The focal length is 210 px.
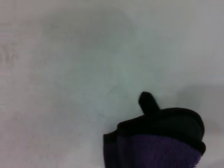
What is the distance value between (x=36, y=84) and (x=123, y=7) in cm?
13.7

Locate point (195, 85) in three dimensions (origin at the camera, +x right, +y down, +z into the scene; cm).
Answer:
(8.8, 0.2, 23.1)

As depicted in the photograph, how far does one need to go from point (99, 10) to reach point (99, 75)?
3.28 inches

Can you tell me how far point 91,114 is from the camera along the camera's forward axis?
22.5 cm

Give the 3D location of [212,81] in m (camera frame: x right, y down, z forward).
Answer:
(0.107, -0.003, 0.233)

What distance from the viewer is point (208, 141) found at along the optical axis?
215mm

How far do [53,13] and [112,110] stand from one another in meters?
0.141

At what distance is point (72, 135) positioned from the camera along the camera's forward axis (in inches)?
8.66

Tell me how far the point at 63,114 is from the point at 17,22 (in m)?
0.129

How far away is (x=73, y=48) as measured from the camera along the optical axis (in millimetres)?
247

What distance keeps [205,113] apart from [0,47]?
0.242m

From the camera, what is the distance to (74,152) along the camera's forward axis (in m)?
0.216

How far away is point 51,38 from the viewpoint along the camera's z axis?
0.825 ft

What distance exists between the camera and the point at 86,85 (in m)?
0.234

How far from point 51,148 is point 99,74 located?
92mm

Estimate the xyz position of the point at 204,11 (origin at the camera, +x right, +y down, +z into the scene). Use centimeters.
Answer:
(10.8, -8.8, 25.7)

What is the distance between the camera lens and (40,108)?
228 millimetres

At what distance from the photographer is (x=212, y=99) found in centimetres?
22.7
